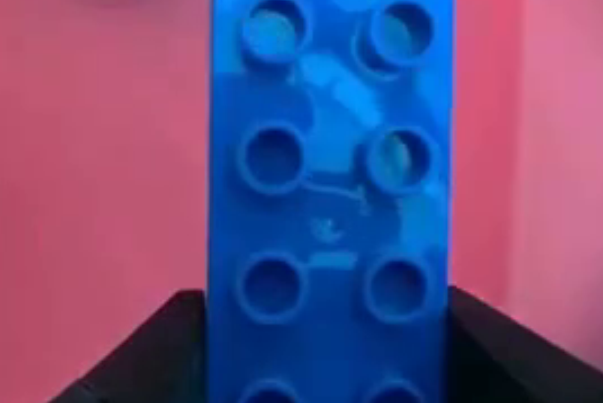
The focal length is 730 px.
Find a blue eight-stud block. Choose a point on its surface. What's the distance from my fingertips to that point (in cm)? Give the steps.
Where the fingertips would meet: pixel (313, 315), depth: about 10.9 cm
Blue eight-stud block: pixel (325, 212), depth: about 9.1 cm
Ahead = object depth - fingertip depth = 9.1 - 10.9 = -1.8 cm
Right of the fingertips: about 0.0 cm
Down from the fingertips: about -1.6 cm
Total distance = sqrt(ahead^2 + right^2 + down^2) = sqrt((-1.8)^2 + 0.0^2 + (-1.6)^2) = 2.4 cm
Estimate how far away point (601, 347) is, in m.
0.201
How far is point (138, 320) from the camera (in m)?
0.198
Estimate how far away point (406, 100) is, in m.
0.092
